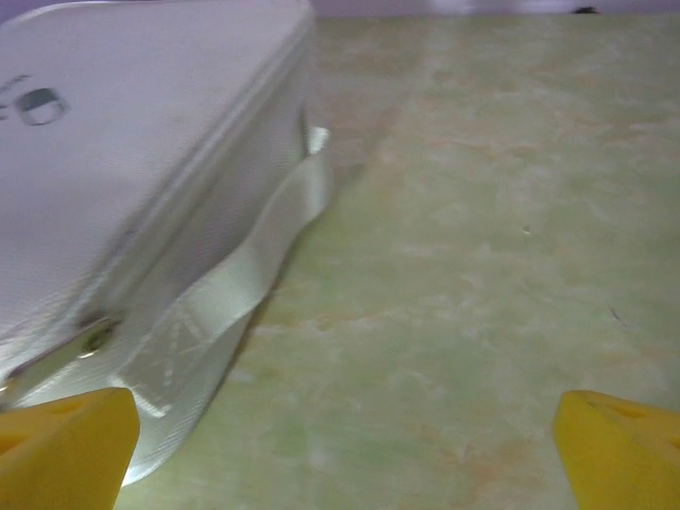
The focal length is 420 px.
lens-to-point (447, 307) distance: 20.2 cm
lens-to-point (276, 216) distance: 18.3 cm
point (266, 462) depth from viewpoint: 16.6 cm
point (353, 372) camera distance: 18.6 cm
